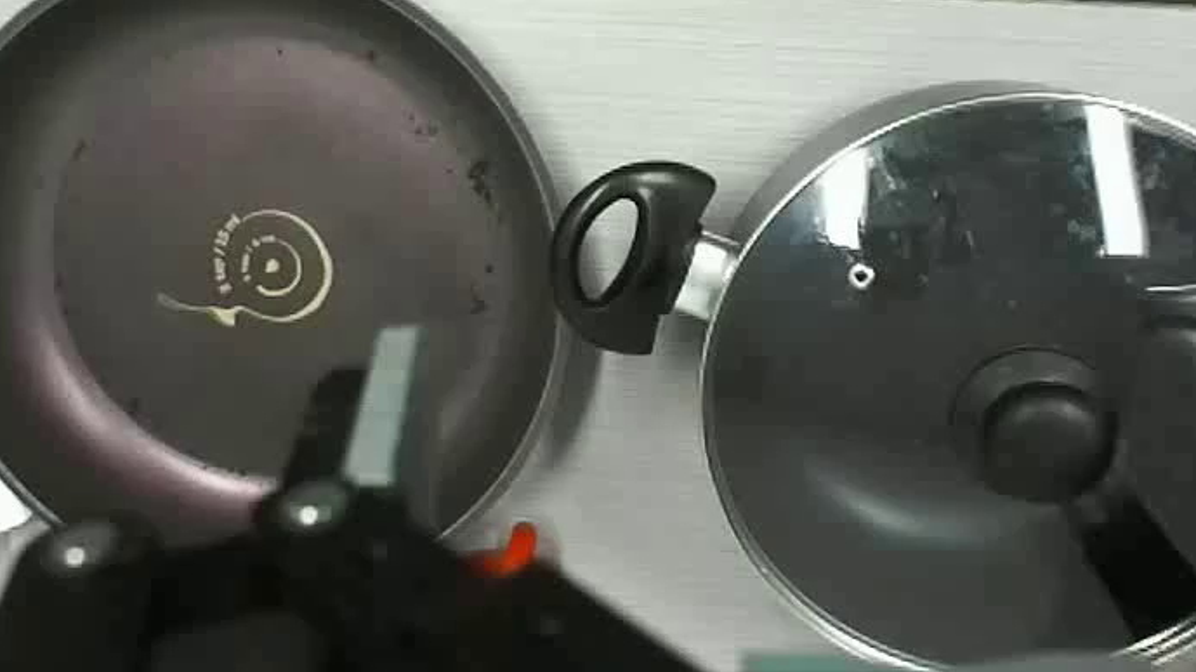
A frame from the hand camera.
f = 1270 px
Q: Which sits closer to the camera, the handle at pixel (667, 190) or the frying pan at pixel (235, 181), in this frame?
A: The handle.
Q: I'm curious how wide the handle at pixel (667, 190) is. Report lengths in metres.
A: 0.058 m.
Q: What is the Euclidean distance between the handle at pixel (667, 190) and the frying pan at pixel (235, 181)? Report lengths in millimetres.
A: 226 mm.
